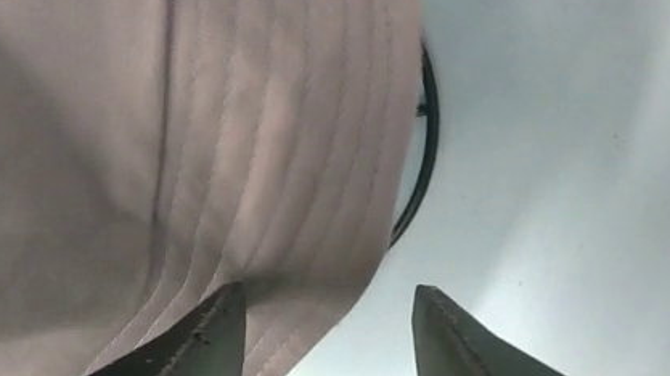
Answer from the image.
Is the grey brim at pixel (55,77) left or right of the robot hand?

left

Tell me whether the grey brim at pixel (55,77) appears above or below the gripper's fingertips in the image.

above

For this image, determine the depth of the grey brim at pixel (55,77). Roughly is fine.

5 inches

